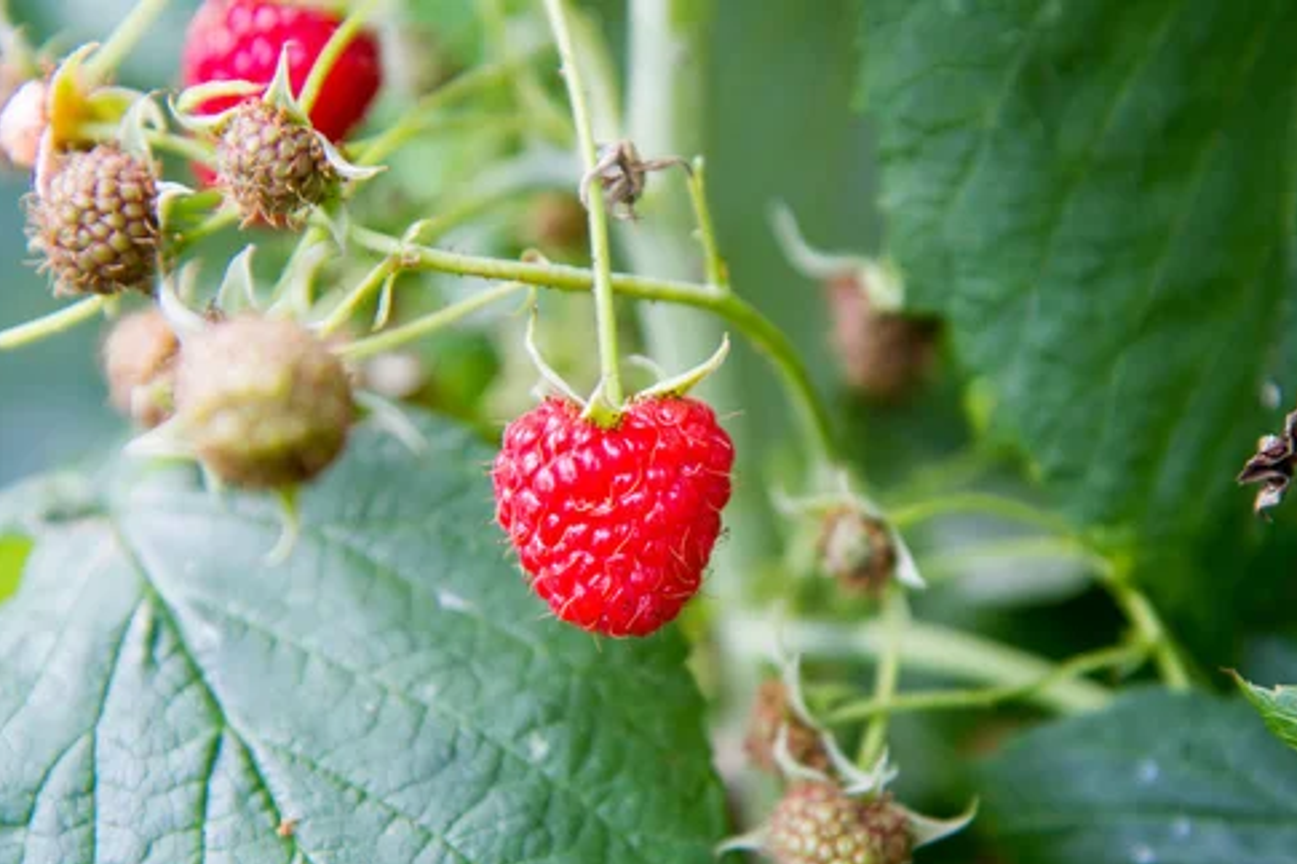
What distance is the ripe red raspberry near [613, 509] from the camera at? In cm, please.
17.6 cm

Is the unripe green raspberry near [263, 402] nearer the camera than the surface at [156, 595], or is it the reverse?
The unripe green raspberry near [263, 402]

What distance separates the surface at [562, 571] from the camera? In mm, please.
179 mm

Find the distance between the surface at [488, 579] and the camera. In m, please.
0.211 m

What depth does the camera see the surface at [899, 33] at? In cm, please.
21.1 cm

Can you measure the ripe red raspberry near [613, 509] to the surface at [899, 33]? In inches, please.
2.5 in

